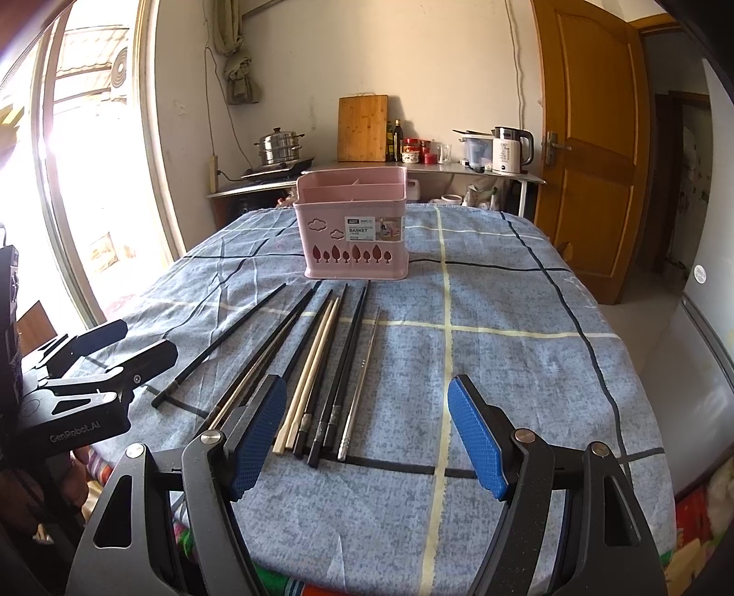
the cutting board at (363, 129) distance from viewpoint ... 1459 mm
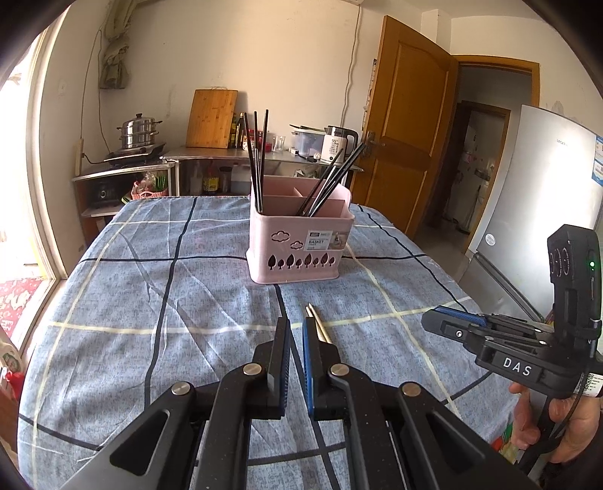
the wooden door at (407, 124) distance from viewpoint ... 1315 mm
